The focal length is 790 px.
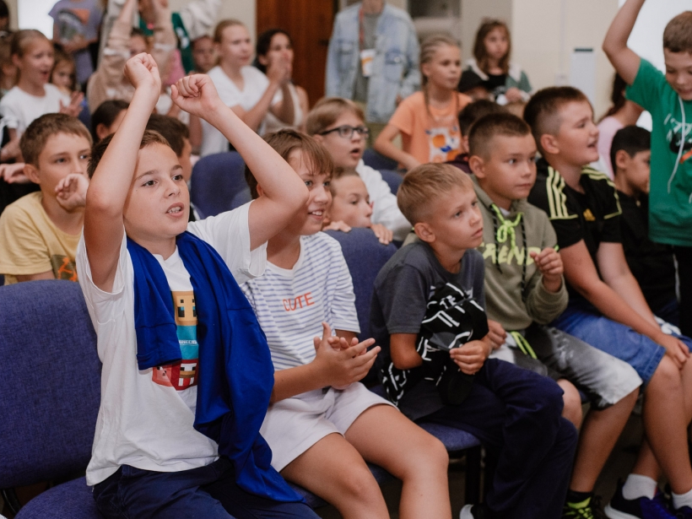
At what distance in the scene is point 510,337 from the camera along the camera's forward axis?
2.20 metres

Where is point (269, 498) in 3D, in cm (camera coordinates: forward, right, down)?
(147, -14, 45)

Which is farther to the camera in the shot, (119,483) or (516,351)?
(516,351)

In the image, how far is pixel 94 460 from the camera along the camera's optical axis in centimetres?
145

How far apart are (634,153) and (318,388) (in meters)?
1.71

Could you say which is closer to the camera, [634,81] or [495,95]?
[634,81]

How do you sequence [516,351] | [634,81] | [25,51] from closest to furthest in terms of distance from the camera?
[516,351] → [634,81] → [25,51]

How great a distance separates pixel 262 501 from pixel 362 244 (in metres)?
0.91

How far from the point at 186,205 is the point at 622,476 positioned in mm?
1817

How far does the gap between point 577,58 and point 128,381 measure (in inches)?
199

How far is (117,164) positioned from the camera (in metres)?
1.31

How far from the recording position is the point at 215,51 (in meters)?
4.75

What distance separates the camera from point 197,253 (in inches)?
59.6

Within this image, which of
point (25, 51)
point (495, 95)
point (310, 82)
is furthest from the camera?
point (310, 82)

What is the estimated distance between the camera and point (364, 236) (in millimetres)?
2228

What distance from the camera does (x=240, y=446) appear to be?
4.73 feet

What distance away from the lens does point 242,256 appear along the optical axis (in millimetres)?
1584

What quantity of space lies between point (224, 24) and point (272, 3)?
3.03 m

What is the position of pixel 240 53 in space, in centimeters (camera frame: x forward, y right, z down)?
(422, -57, -110)

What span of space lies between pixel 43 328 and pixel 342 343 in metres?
0.62

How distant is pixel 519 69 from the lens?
4.99m

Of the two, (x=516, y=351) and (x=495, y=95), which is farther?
(x=495, y=95)

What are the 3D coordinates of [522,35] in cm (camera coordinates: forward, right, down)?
(568, 128, -162)
